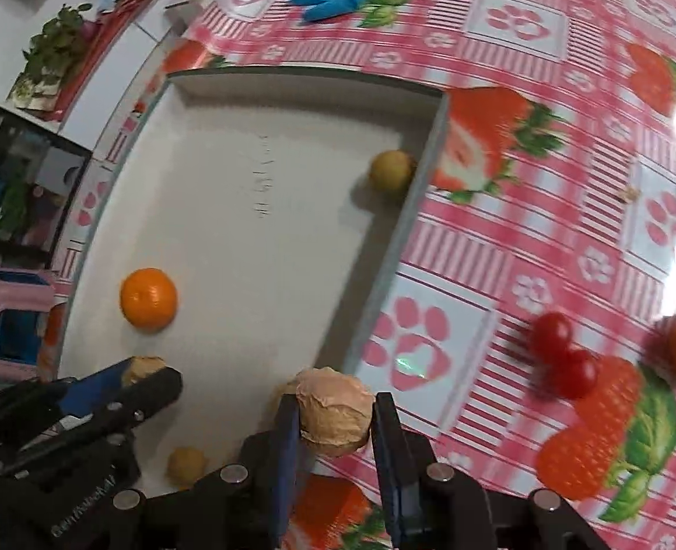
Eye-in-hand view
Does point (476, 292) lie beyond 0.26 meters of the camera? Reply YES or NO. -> NO
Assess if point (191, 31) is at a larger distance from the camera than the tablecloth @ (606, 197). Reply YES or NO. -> YES
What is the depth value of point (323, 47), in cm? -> 23.5 centimeters
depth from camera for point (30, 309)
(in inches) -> 32.4 inches
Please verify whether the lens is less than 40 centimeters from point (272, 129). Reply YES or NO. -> YES
